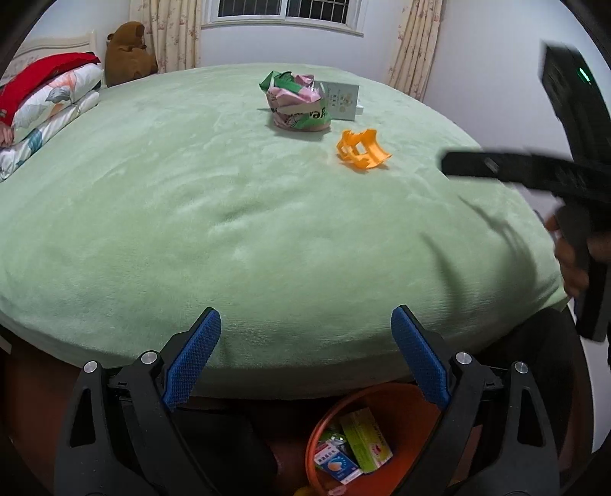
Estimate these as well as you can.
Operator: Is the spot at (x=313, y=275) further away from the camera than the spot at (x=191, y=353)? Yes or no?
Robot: Yes
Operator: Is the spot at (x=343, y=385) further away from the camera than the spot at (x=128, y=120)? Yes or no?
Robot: No
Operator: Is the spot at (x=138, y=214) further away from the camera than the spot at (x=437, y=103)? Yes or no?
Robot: No
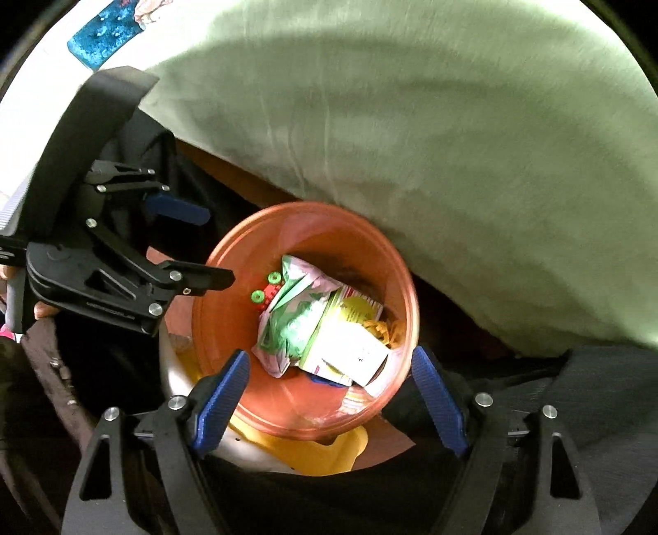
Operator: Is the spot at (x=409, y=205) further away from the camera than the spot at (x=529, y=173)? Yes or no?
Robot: Yes
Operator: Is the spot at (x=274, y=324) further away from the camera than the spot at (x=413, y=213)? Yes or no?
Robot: Yes
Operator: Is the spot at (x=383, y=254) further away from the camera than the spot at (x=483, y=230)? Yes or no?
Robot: Yes
